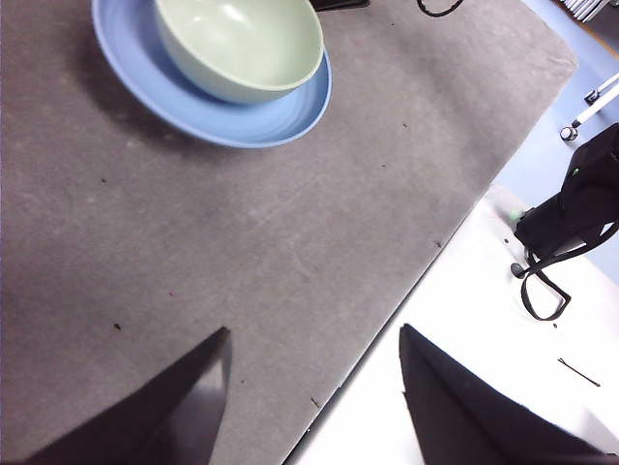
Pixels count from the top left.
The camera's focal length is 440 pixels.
how far is it point (184,380) to point (271,267)
In centimetres, please. A rough figure will do.
29 centimeters
Who's closer to the camera, point (316,44) or point (293,373)?
point (293,373)
Which of these is closer to the viewer: point (184,380) or point (376,373)?
point (184,380)
Is point (25,379) less than 22 centimeters out from the lens? Yes or no?
no
I need the actual distance from point (293,373) to point (25,379), not the on-screen one. In centimetres, please. A rough figure will do.
18 centimeters
